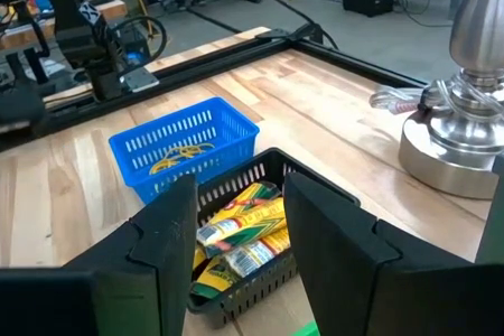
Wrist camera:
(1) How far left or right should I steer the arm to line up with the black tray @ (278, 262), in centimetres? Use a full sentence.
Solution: The TCP must translate sideways to align with the black tray @ (278, 262), by 4 cm right.
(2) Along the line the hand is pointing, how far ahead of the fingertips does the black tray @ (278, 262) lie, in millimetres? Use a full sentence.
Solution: To be level with the black tray @ (278, 262), the gripper must still advance 126 mm.
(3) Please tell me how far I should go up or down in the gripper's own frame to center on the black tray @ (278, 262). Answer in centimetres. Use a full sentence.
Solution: The up/down offset of the black tray @ (278, 262) from the tool axis, in gripper coordinates, is 13 cm down.
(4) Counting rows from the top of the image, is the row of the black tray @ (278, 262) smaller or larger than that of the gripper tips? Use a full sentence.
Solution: The row number is larger for the black tray @ (278, 262).
